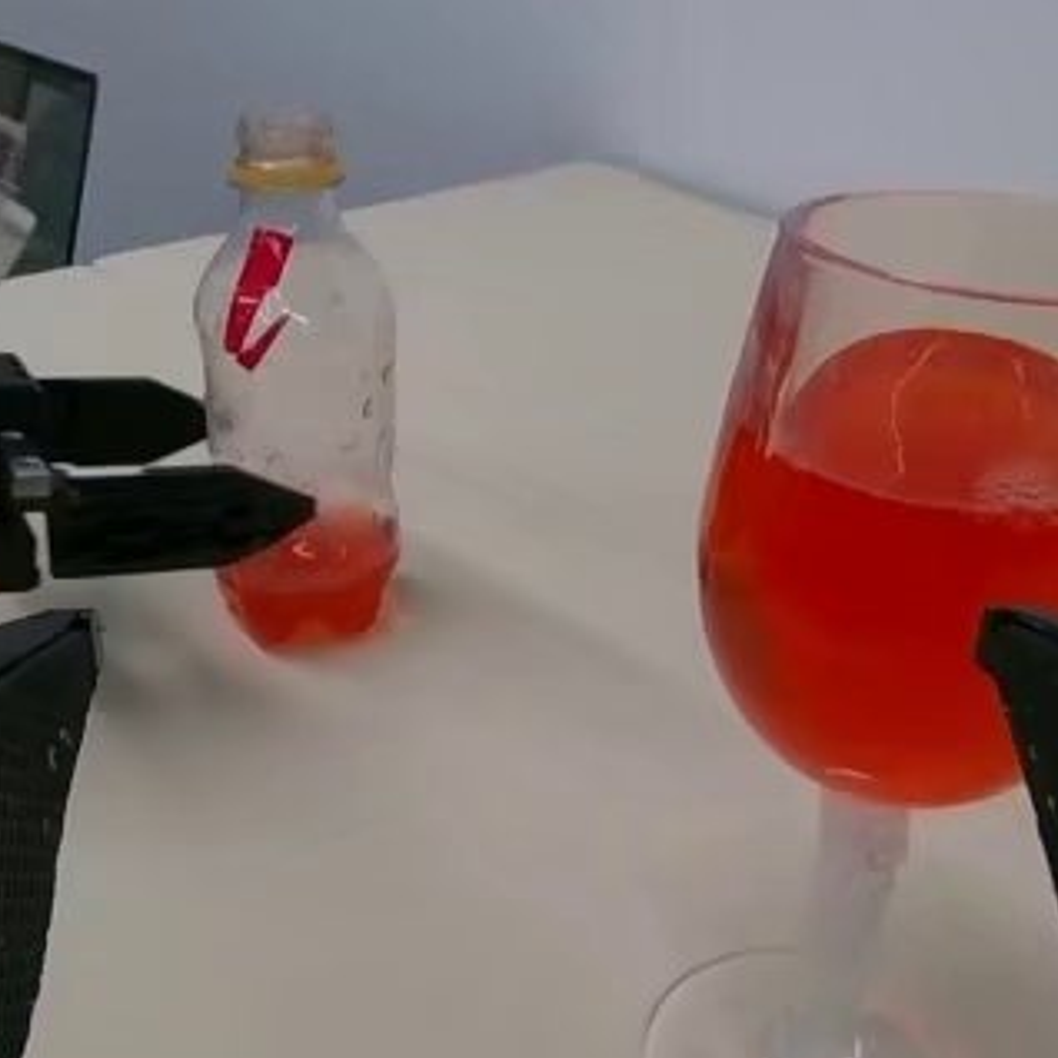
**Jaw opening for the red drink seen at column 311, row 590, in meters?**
About 0.053 m.

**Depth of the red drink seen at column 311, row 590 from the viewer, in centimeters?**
About 39.1 cm.

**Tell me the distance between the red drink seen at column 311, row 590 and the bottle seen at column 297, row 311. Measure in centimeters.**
About 8.6 cm.

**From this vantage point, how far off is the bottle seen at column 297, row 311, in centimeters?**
About 35.4 cm.

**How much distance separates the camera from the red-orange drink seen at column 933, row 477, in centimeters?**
About 17.9 cm.

